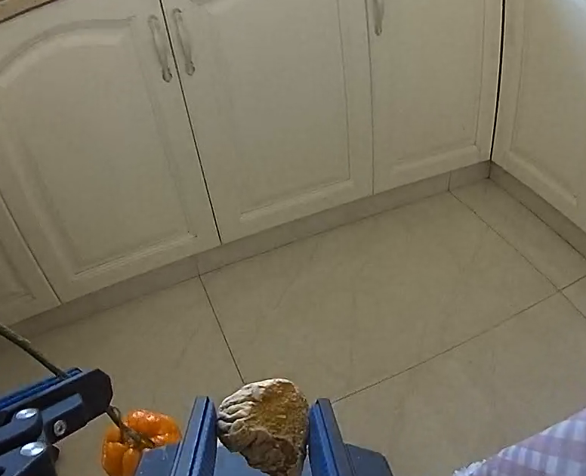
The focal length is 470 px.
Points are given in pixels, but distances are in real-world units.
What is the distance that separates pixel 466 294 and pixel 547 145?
48.2cm

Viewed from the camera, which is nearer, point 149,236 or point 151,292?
point 149,236

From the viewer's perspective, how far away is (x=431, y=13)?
3.297ft

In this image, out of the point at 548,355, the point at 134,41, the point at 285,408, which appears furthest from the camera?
the point at 548,355

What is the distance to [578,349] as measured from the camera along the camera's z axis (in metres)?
0.897

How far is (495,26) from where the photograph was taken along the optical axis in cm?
109.3

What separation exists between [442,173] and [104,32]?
3.227 ft

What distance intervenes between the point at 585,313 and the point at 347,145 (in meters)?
0.722

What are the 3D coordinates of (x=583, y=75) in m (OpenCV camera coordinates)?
(0.697, -0.409, 0.918)

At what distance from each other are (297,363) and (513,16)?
3.437 feet

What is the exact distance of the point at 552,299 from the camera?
1018 millimetres

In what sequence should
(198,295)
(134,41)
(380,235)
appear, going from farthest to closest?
(380,235) → (198,295) → (134,41)

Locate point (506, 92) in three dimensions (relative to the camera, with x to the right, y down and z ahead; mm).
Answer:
(613, -431, 1203)

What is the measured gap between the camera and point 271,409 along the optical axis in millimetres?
117

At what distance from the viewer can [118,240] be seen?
3.382 ft

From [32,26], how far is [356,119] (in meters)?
0.746

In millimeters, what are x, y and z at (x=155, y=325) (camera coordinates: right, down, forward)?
(-334, 208, 1085)

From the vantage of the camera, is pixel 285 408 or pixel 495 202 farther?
pixel 495 202

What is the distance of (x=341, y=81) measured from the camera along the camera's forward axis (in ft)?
3.376

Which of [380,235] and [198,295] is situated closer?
[198,295]

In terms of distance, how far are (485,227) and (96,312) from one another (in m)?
1.086

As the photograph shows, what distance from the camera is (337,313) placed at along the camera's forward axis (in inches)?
41.69

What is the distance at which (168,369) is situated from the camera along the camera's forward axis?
980 mm
